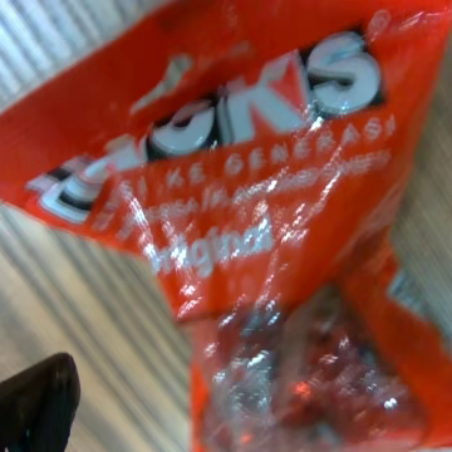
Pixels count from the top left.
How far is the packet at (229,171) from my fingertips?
~4.8 cm
